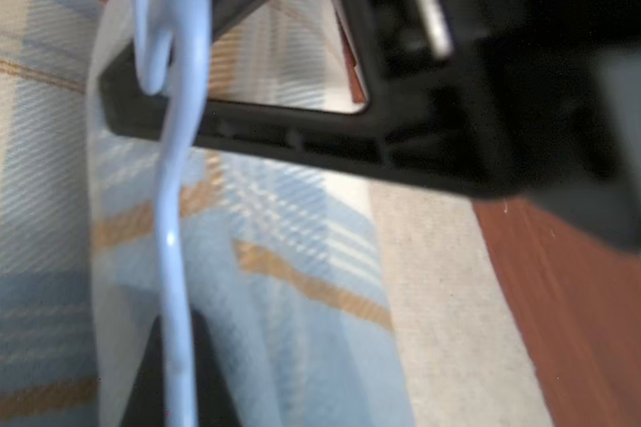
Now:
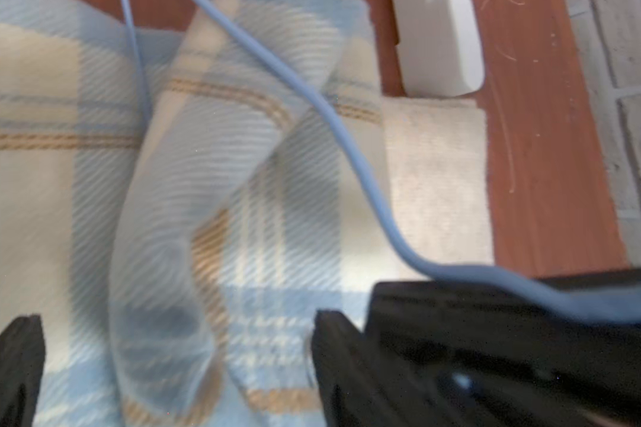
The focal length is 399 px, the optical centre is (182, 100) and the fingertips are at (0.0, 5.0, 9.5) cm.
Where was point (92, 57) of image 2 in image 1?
[42, 7]
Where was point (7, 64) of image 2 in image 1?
out of view
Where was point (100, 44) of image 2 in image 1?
out of view
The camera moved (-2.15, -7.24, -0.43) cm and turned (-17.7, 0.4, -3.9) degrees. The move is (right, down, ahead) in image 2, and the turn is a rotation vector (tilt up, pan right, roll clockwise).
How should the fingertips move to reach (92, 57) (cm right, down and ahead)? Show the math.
Same point in image 1: (42, 7)
Lens distortion: small
Without the rotation = (42, 7) rotated by (17.7, -0.4, 3.9) degrees = (31, -150)
Disparity in y = -150 − 57 = -207 px
Pixels from centre = -150 − 100 = -250 px
Depth = (focal length × move down − pixels from centre × move ahead) ÷ disparity = (399 × (-7.24) − (-250) × (-0.43)) ÷ (-207) = (-2888.76 − 107.5) ÷ (-207) = -2996.26 ÷ (-207) = 14.5 cm
Right of the camera = (x − centre x) × depth ÷ focal length = (92 − 182) × 14.5 ÷ 399 = -3.3 cm
Down from the camera = (y − centre y) × depth ÷ focal length = (57 − 100) × 14.5 ÷ 399 = -1.6 cm
Offset = (right, down, depth) − fingertips = (-3.3, -1.6, 14.5) − (0.0, 5.0, 9.5) = (-3.3, -6.6, 5.0) cm
If I closed now, would that point be between the fingertips? no
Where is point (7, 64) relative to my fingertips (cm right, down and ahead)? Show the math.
Same point in image 1: out of view, so can't triangulate
Depth by eye ≈ 12.7 cm
Right of the camera = (x − centre x) × depth ÷ focal length = (7 − 182) × 12.7 ÷ 399 = -5.6 cm
Down from the camera = (y − centre y) × depth ÷ focal length = (64 − 100) × 12.7 ÷ 399 = -1.1 cm
Offset = (right, down, depth) − fingertips = (-5.6, -1.1, 12.7) − (0.0, 5.0, 9.5) = (-5.6, -6.1, 3.2) cm
If I closed now, would that point be between the fingertips? no
